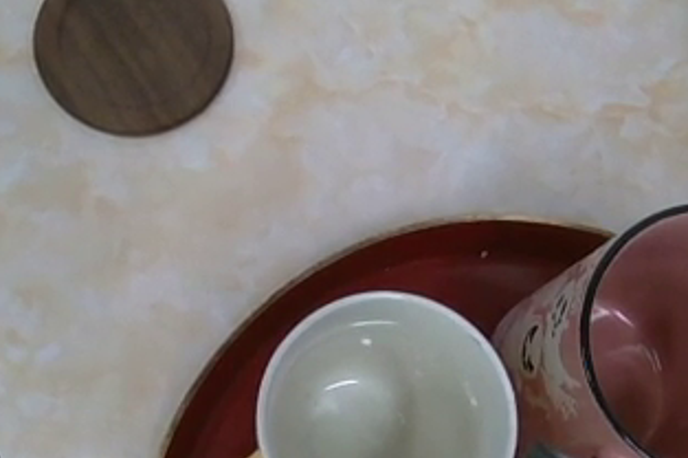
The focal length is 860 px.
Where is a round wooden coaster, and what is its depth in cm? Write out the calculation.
Location: (132, 40)
Opposite edges: (34, 42), (231, 42)
Span in pixels = 231 - 34 = 197 px
Actual span ≈ 9.0 cm
Distance = focal length × actual span / span in pixels = 860 × 9.0 / 197 = 39.3 cm
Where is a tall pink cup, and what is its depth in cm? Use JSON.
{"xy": [684, 355], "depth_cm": 33.9}
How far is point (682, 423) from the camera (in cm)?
34.1
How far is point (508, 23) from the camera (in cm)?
40.5
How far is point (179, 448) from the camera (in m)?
0.347
